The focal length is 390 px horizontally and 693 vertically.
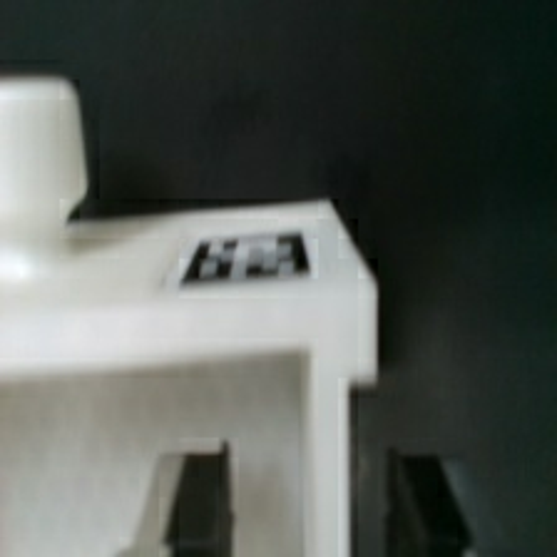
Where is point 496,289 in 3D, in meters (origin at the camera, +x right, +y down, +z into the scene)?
(0.053, 0.002, 0.099)

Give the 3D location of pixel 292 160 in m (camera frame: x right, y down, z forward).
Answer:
(0.002, -0.015, 0.092)

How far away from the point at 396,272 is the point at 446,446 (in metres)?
0.03

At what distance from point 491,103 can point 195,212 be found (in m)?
0.07

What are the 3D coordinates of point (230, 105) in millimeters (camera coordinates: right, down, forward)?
(-12, -21, 89)

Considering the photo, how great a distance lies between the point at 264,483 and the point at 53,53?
0.08 m

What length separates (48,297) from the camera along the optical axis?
0.188 ft

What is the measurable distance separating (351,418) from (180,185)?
5.5 centimetres

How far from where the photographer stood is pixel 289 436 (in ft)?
0.34

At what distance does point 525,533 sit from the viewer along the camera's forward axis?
0.11m

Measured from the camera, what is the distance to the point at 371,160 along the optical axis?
0.09 m

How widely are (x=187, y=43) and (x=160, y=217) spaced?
0.92 inches

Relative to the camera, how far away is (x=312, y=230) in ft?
0.25

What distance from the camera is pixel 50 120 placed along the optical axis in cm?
6.3

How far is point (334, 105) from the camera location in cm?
9.0

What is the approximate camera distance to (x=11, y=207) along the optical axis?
0.06 m

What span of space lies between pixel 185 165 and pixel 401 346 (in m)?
0.06

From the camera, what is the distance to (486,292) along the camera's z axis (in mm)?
99
